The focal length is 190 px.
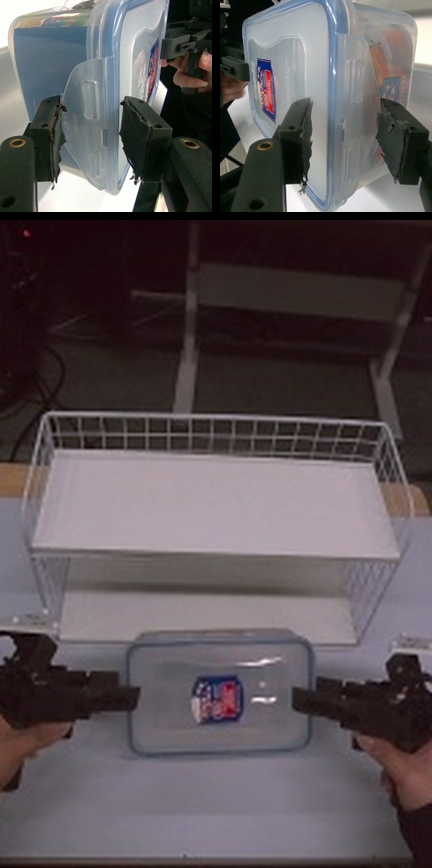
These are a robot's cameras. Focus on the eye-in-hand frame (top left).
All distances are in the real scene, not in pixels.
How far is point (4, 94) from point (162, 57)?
19.0 centimetres

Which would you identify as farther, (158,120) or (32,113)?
(32,113)

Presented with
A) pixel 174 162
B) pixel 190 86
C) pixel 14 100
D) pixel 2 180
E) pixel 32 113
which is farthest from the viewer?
pixel 190 86

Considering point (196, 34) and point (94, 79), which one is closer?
point (94, 79)

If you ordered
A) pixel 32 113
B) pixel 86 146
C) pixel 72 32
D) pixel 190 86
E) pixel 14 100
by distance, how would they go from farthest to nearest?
pixel 190 86 → pixel 14 100 → pixel 32 113 → pixel 86 146 → pixel 72 32

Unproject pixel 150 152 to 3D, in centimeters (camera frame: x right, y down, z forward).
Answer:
(1.7, 1.8, 8.0)

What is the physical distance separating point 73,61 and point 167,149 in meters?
0.060

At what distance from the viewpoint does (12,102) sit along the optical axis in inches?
7.75

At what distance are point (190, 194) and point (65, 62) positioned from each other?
3.10 inches

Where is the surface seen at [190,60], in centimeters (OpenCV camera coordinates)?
(11.8, -6.5, 29.6)

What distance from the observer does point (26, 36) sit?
0.344ft

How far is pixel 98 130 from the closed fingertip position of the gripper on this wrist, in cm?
1.0

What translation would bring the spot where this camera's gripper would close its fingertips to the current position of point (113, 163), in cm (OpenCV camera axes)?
(1.3, 2.7, 0.2)

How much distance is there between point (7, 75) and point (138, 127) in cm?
18.4

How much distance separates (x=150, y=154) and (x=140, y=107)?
0.082 feet

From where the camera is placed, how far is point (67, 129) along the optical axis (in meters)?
0.121

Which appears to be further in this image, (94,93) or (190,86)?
(190,86)

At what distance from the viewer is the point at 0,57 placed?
21.6 cm

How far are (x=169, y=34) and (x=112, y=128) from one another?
8.43 inches

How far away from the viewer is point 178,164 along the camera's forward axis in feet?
0.221

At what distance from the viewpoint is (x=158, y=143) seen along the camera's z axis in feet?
0.258

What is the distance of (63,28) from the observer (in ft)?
0.309

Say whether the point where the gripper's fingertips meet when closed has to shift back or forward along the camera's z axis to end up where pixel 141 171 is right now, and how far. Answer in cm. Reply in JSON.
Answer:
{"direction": "back", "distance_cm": 3.0}

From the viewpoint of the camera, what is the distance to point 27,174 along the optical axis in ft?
0.170

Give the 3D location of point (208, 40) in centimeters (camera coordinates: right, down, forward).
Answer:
(12.2, -7.9, 25.3)

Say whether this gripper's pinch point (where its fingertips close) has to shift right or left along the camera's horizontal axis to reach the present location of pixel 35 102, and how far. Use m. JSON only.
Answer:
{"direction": "left", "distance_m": 0.043}

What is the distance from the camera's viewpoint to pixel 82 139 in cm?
11.7
